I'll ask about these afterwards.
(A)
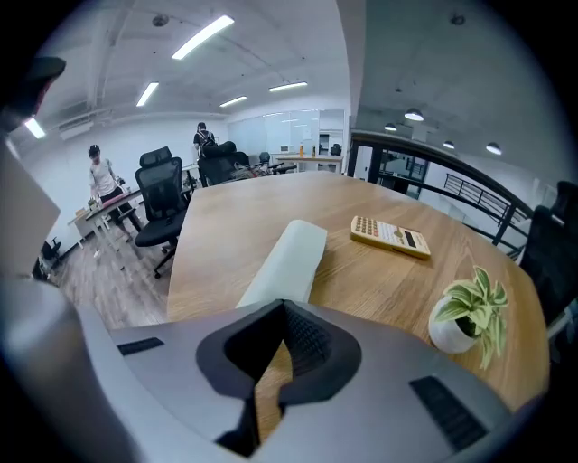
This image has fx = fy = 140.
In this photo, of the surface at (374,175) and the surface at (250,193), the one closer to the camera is the surface at (250,193).
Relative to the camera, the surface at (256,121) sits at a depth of 436.1 centimeters.
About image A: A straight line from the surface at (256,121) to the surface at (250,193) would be 580.9 centimeters long.
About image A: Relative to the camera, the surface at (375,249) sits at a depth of 21.0 centimeters.
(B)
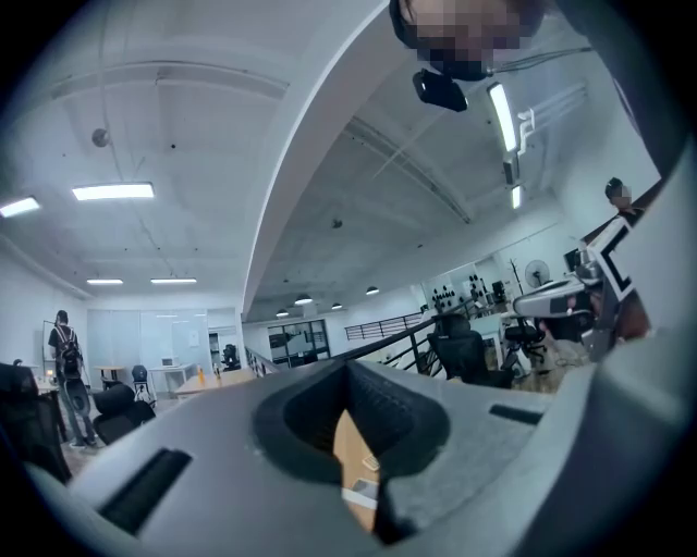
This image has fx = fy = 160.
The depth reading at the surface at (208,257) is 368.9 centimeters.
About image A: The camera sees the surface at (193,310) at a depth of 12.7 centimeters.
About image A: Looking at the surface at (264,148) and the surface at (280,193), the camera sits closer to the surface at (280,193).
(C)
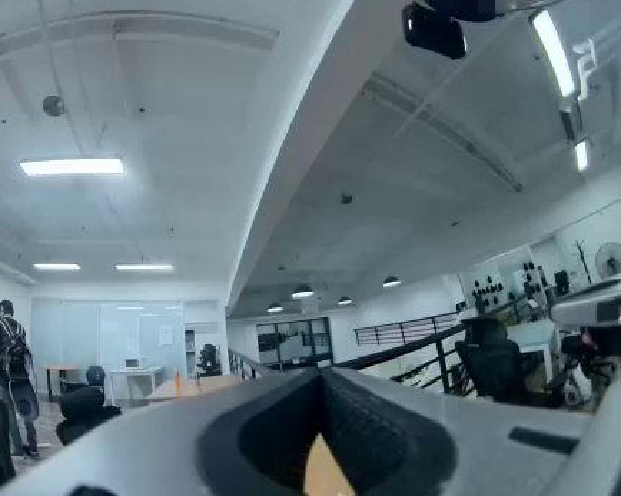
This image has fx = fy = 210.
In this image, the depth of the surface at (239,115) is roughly 223.2 centimeters.
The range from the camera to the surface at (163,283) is 469.7 centimeters.
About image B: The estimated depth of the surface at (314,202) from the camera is 299.7 centimeters.
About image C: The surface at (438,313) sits 562.9 centimeters from the camera.
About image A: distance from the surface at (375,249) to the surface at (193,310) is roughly 27.9 centimeters
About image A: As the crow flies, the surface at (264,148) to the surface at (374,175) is 528.1 centimeters.
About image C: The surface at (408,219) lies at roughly 511.0 centimeters from the camera.
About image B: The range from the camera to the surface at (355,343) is 721.3 centimeters.
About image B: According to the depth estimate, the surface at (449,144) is 201.3 centimeters from the camera.
